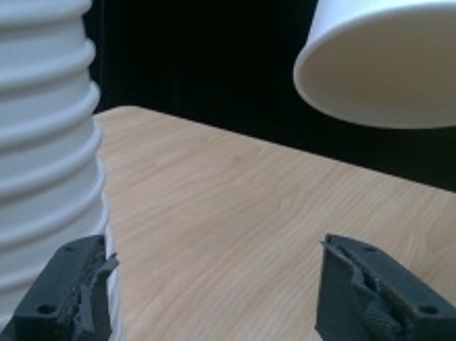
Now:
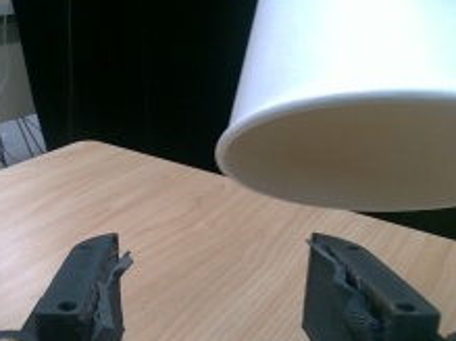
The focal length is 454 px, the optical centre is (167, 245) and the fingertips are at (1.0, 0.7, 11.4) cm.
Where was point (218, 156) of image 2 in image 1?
[291, 78]
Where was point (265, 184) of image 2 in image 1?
[330, 104]
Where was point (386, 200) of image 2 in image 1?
[422, 122]
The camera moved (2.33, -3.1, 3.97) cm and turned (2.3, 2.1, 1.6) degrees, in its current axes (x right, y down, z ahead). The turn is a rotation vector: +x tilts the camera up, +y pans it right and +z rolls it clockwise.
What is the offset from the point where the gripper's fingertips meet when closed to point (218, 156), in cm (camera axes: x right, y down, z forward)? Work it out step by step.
Match in image 1: (291, 78)
Lens distortion: small
Corrected for the turn = (291, 78) rotated by (-2.3, -2.1, -1.6) degrees = (267, 97)
Disparity in y = 97 − 156 = -59 px
Pixels from centre = 97 − 245 = -148 px
Depth = (focal length × move down − pixels from centre × move ahead) ÷ disparity = (454 × (-3.1) − (-148) × 3.97) ÷ (-59) = (-1407.4 − (-587.56)) ÷ (-59) = -819.84 ÷ (-59) = 13.9 cm
Right of the camera = (x − centre x) × depth ÷ focal length = (218 − 167) × 13.9 ÷ 454 = 1.6 cm
Down from the camera = (y − centre y) × depth ÷ focal length = (156 − 245) × 13.9 ÷ 454 = -2.7 cm
From the fingertips = (right, down, depth) − fingertips = (1.6, -2.7, 13.9) − (1.0, 0.7, 11.4) = (0.6, -3.4, 2.5) cm
Between the fingers? no
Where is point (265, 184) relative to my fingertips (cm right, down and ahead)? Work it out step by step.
Match in image 1: (330, 104)
Lens distortion: small
Corrected for the turn = (330, 104) rotated by (-2.3, -2.1, -1.6) degrees = (306, 121)
Disparity in y = 121 − 184 = -63 px
Pixels from centre = 121 − 245 = -124 px
Depth = (focal length × move down − pixels from centre × move ahead) ÷ disparity = (454 × (-3.1) − (-124) × 3.97) ÷ (-63) = (-1407.4 − (-492.28)) ÷ (-63) = -915.12 ÷ (-63) = 14.5 cm
Right of the camera = (x − centre x) × depth ÷ focal length = (265 − 167) × 14.5 ÷ 454 = 3.1 cm
Down from the camera = (y − centre y) × depth ÷ focal length = (184 − 245) × 14.5 ÷ 454 = -1.9 cm
From the fingertips = (right, down, depth) − fingertips = (3.1, -1.9, 14.5) − (1.0, 0.7, 11.4) = (2.1, -2.6, 3.1) cm
Between the fingers? no
